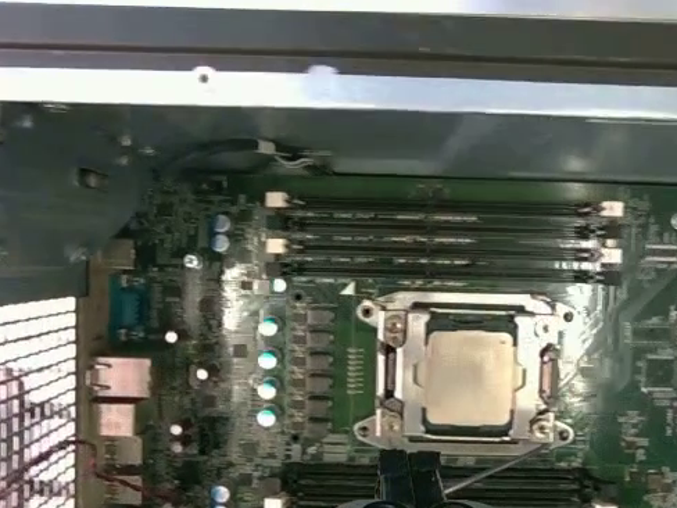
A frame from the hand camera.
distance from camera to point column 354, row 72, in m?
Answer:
0.107 meters
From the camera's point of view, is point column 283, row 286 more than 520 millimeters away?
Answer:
No
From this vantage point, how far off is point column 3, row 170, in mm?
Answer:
137 millimeters
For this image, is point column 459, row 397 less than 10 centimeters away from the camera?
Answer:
No
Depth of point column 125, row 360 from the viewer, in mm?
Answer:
231 millimeters
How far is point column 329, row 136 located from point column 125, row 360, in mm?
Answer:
125 millimeters
